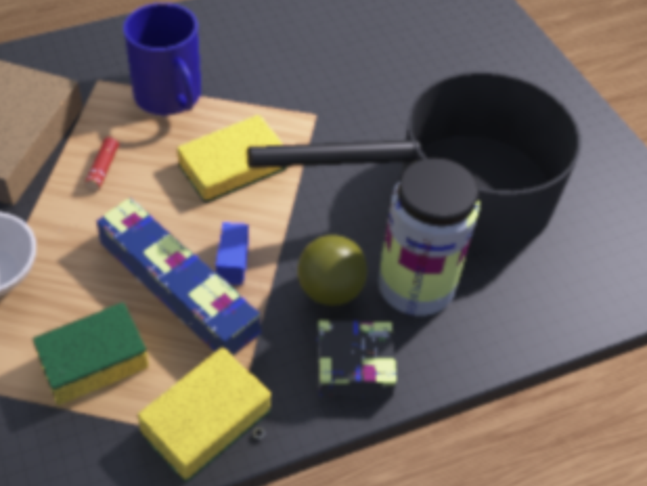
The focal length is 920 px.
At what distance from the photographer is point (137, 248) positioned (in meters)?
0.883

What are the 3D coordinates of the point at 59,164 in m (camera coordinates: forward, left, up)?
(0.994, 0.290, 0.086)

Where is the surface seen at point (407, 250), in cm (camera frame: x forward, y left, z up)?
(82.7, -7.4, -0.6)

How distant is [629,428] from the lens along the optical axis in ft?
5.975

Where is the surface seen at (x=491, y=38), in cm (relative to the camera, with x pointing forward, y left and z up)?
(116.2, -20.8, 25.5)

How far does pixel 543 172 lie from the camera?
1021 mm

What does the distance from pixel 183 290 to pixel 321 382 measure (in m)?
0.155

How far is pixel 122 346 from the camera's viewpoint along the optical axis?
821 millimetres

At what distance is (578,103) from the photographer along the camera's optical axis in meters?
1.098

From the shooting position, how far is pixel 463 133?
1046 millimetres

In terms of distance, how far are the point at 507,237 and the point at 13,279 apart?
485 mm

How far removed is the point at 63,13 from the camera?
2.486 metres

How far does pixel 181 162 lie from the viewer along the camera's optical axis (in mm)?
986

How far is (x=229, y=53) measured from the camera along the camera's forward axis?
44.12 inches
